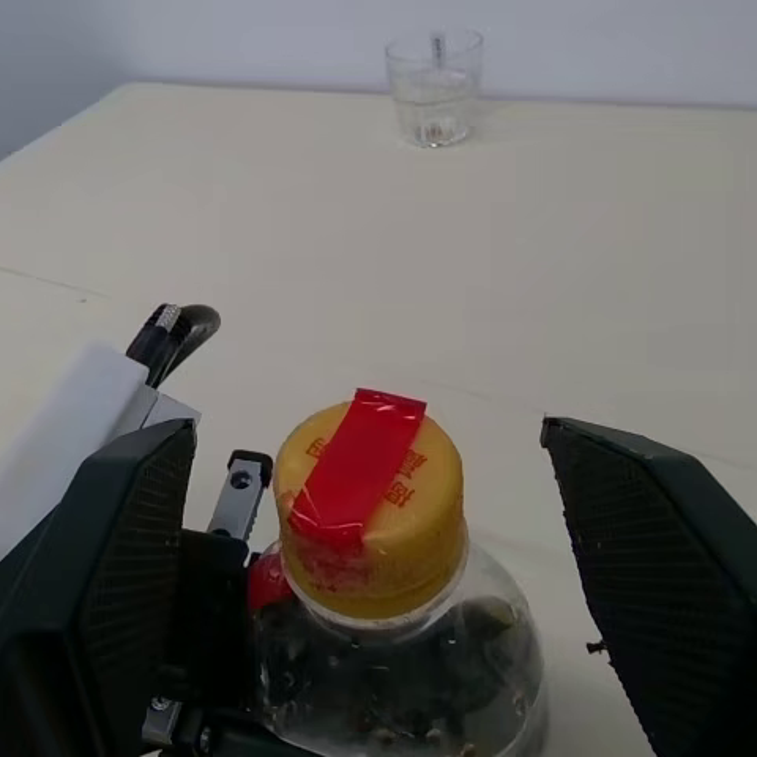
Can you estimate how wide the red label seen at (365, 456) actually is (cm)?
Just about 1.2 cm.

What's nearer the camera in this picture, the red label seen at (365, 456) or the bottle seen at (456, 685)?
The red label is in front.

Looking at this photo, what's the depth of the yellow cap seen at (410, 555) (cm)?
That's 8.9 cm.

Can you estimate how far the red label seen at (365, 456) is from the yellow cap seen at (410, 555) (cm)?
About 1.6 cm, straight-line.

